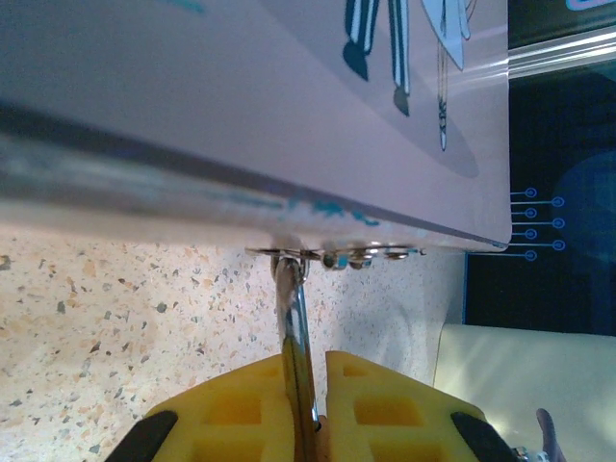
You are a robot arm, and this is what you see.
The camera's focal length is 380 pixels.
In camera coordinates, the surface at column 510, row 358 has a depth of 40 centimeters.
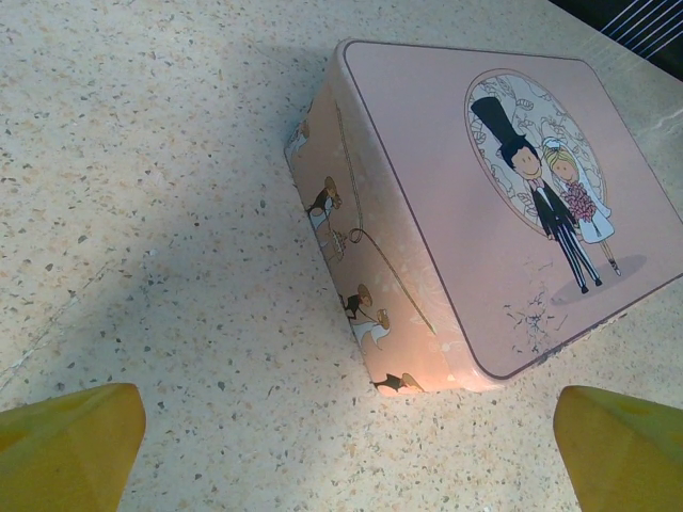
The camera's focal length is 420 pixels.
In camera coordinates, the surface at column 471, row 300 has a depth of 18 centimeters.
